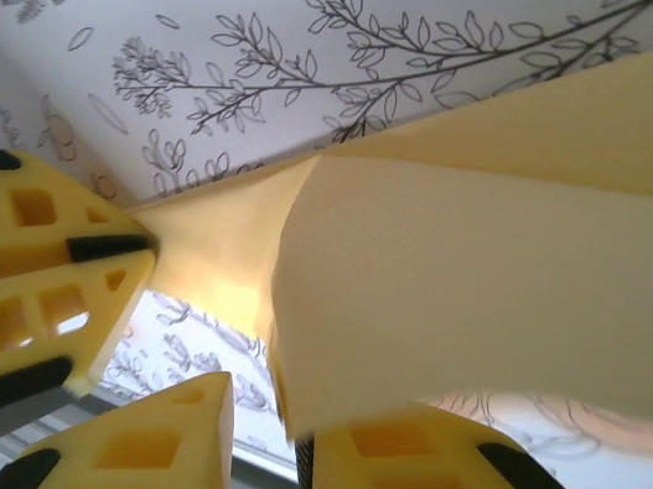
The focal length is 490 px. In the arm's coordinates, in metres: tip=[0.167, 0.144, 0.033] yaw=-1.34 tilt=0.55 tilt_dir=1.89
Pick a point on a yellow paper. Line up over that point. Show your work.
Yellow paper: at (580, 128)
Where the gripper would land: (324, 311)
Offset right in the picture: about 0.039 m
Offset up in the picture: about 0.052 m
Picture right, in the arm's axes = (cos(yaw), sin(yaw)) = (cos(-1.34), sin(-1.34)) = (0.229, -0.973)
Picture up, in the arm's axes = (-sin(yaw), cos(yaw)) = (0.973, 0.229)
Move = offset right * picture right + offset up * picture up = 0.039 * (0.229, -0.973) + 0.052 * (0.973, 0.229) = (0.060, -0.026) m
Goal = tip + move = (0.167, 0.144) + (0.060, -0.026) = (0.227, 0.118) m
Length of the move = sqrt(0.060^2 + (-0.026)^2) = 0.065 m
Lined up to begin with (within 0.02 m)? 0.065 >= 0.02, so no
